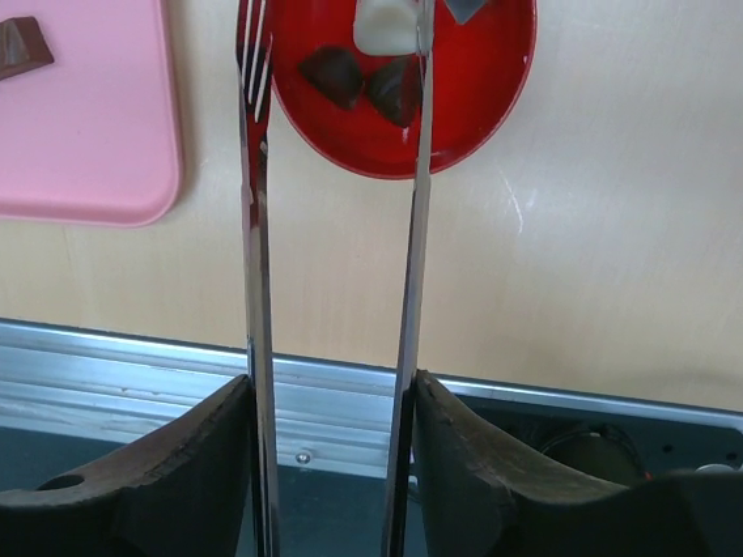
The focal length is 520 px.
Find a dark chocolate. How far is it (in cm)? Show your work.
Position in the image: (332, 71)
Edge pixels: (316, 53), (359, 96)
Size in the image = √((359 − 316)² + (96 − 53)²) = 61 px
Real size ≈ 2.6 cm
Depth = focal length × real size / size in the image = 520 × 2.6 / 61 = 22.2 cm
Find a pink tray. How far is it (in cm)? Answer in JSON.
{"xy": [71, 143], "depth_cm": 26.7}
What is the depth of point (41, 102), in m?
0.258
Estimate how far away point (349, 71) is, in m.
0.228
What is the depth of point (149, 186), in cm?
27.5
